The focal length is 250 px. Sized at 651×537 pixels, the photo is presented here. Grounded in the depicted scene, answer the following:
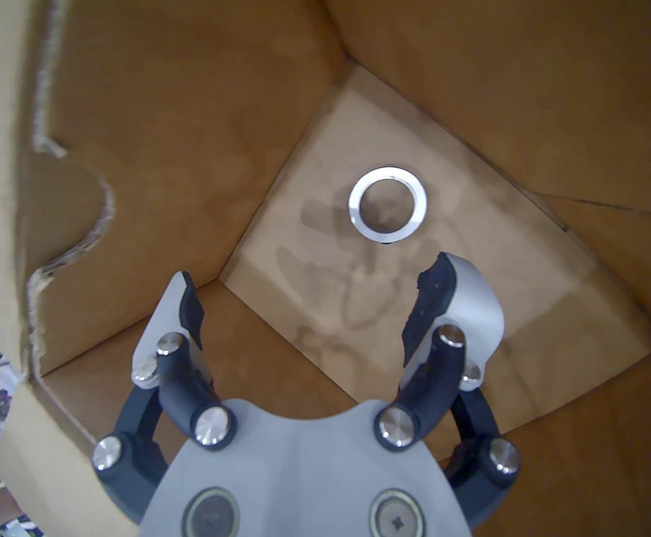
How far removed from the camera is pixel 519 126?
0.270ft

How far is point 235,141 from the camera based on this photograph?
0.118m

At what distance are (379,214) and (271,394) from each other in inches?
6.40

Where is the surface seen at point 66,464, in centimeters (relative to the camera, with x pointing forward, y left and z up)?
(11.3, 13.1, -10.7)

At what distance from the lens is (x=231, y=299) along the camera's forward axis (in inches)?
9.32

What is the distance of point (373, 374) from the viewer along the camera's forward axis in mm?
219

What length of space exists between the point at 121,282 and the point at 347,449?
13.3 cm

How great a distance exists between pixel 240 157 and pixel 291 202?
0.215 ft

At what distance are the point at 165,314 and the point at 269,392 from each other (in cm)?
13.2

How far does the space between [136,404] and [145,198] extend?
7.7cm

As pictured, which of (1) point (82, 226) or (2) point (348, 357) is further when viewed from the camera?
(2) point (348, 357)

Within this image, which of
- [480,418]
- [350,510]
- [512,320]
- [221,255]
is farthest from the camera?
[221,255]

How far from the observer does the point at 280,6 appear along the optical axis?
0.268ft

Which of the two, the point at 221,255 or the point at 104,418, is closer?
the point at 104,418

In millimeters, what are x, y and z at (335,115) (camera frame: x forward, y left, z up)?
(161, -15, 101)

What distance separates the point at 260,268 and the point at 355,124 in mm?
142

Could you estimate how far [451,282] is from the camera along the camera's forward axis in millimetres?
84

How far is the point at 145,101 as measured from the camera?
0.071 m

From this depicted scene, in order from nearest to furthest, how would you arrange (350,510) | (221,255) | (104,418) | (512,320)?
(350,510) → (104,418) → (512,320) → (221,255)

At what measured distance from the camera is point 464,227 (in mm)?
156

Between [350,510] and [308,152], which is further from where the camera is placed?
[308,152]

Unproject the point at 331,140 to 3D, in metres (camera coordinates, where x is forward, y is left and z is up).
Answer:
(0.167, -0.012, 0.086)

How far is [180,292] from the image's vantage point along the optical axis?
100 millimetres
